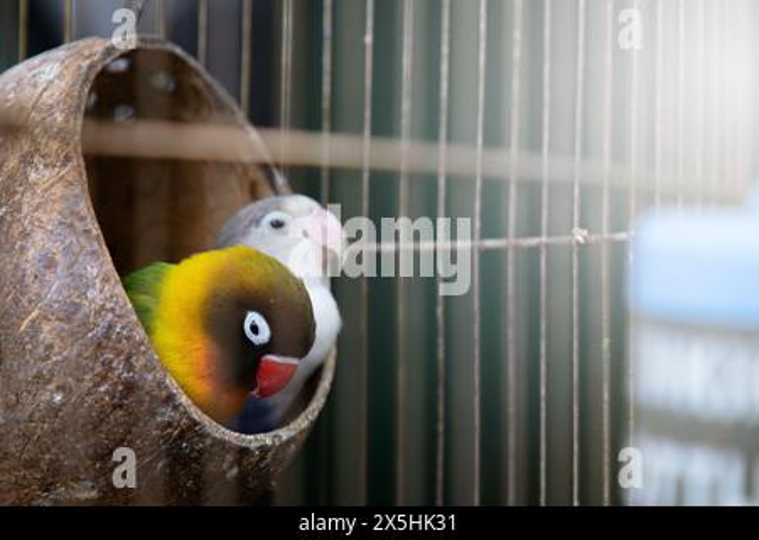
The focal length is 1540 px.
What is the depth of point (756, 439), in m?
0.39
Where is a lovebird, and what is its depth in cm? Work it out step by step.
Location: (307, 262)
Edge pixels: (280, 426), (294, 194)
Apparent span = sqrt((294 - 280)^2 + (426 - 194)^2) = 232 px
Real span ≈ 6.1 cm
Depth = focal length * real span / apparent span = 1540 * 6.1 / 232 = 40.5 cm
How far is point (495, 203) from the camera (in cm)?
52.5
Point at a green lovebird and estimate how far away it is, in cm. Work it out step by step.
Location: (225, 324)
Edge pixels: (125, 279), (299, 360)
Apparent span = sqrt((299 - 125)^2 + (360 - 279)^2) = 192 px
Real span ≈ 4.5 cm
Depth = focal length * real span / apparent span = 1540 * 4.5 / 192 = 36.1 cm
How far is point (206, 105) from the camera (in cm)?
40.7
